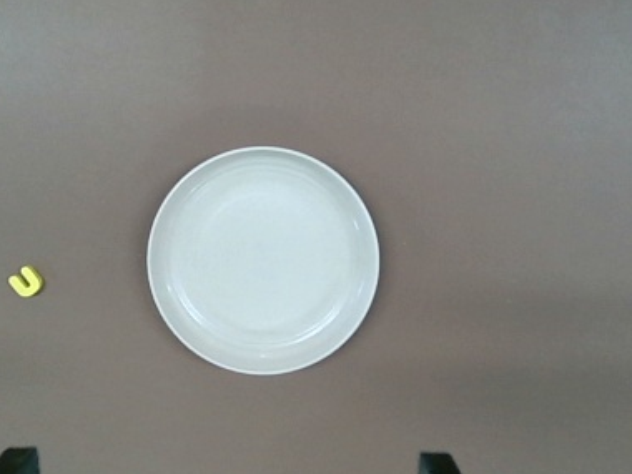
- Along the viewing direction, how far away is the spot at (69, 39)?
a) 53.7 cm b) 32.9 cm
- a
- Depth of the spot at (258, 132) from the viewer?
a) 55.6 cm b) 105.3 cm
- a
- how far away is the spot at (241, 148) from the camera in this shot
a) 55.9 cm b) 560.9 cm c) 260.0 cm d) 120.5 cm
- a
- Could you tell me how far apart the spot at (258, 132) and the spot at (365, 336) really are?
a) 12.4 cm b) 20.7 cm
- b
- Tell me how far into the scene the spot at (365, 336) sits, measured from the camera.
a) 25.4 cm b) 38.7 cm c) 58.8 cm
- c
